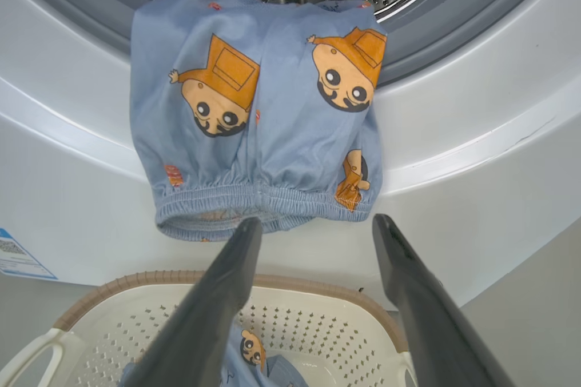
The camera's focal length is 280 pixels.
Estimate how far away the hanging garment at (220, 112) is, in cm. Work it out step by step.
Physical span ≈ 14.7 cm
Edges: (129, 110), (375, 118)
Apparent span = √((375 − 129)² + (118 − 110)²) = 246 px
Depth = focal length × physical span ÷ apparent span = 280 × 14.7 ÷ 246 = 16.7 cm
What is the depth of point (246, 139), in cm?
16.2
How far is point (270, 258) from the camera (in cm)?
28.0
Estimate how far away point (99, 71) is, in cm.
16.2
